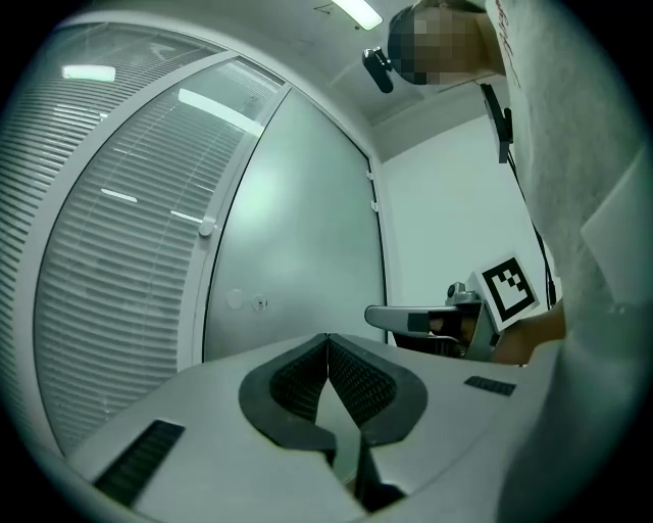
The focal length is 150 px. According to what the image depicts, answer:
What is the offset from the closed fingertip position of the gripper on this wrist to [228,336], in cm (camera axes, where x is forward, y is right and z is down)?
(20.7, -24.9, 13.6)

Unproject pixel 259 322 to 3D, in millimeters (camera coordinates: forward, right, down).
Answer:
(381, -181, 170)

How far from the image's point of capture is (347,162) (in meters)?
0.93

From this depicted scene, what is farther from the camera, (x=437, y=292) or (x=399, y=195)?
(x=399, y=195)

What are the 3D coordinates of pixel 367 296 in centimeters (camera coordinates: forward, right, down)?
(75.6, 20.9, 19.0)

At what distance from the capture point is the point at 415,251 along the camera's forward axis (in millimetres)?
1035

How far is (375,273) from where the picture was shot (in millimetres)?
862

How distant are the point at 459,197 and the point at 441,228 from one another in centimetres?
28.1

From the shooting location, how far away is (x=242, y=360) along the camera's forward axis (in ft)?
0.22

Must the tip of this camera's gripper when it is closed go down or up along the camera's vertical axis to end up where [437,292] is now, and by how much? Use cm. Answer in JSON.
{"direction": "down", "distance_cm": 16.5}

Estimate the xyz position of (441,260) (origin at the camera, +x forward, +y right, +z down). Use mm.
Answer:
(901, 773, 10)

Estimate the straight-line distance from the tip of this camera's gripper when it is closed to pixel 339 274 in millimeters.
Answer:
532

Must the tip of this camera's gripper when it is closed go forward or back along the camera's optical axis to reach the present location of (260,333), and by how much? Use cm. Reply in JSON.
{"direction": "forward", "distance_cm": 26.5}

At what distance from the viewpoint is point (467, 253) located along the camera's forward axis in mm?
788

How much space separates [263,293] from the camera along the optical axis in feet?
1.33

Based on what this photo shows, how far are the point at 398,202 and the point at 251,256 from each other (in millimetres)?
1253

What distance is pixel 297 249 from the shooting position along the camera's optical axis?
1.696ft

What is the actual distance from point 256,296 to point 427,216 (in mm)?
1218

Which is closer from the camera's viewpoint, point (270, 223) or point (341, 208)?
point (270, 223)

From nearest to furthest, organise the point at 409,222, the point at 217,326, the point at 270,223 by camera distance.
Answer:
1. the point at 217,326
2. the point at 270,223
3. the point at 409,222

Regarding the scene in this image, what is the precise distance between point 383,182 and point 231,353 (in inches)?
59.73

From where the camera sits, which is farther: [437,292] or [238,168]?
[437,292]

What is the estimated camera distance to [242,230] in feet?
1.31

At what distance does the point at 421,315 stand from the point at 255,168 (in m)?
0.59

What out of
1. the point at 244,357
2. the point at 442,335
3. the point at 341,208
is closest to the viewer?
the point at 244,357

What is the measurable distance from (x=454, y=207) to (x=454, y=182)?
228 millimetres

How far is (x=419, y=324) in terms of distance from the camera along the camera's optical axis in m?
0.14
